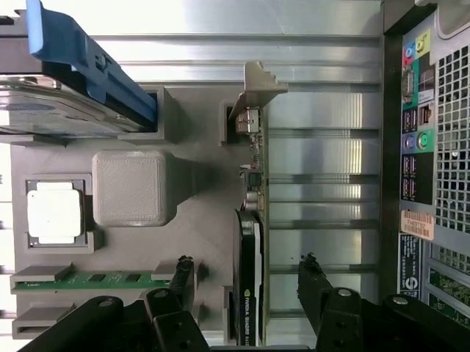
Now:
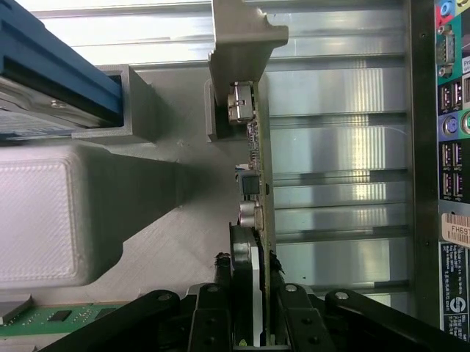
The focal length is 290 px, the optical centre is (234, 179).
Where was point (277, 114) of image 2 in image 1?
[275, 126]
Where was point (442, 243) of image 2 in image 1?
[401, 234]
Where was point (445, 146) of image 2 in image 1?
[406, 158]
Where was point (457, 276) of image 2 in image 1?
[412, 260]
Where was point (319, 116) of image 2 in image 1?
[310, 129]
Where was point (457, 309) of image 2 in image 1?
[410, 286]
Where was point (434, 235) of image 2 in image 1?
[395, 228]
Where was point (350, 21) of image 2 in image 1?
[339, 55]
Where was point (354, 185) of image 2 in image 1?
[335, 185]
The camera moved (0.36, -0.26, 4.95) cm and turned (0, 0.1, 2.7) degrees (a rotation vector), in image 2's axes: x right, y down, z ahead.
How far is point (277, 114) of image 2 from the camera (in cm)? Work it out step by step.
In image 1: (275, 126)
Lens distortion: small
With the camera's turn undone = (275, 126) rotated by (0, -0.1, -2.7) degrees = (272, 124)
Shift in y = 124 - 114 = 10 px
Pixels from centre = 124 - 179 = -55 px
Depth = (focal length * move down - pixels from centre * move ahead) / shift = (290 * (-0.26) - (-55) * 4.95) / 10 = (-75.4 - (-272.25)) / 10 = 196.85 / 10 = 19.7 cm
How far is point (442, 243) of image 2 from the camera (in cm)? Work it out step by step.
In image 1: (401, 234)
Lens distortion: small
With the camera's turn undone = (401, 234) rotated by (0, -0.1, -2.7) degrees = (403, 226)
Shift in x = 403 - 442 = -39 px
Pixels from centre = 403 - 234 = 169 px
Depth = (focal length * move right - pixels from centre * move ahead) / shift = (290 * 0.36 - 169 * 4.95) / (-39) = (104.4 - 836.55) / (-39) = -732.15 / (-39) = 18.8 cm
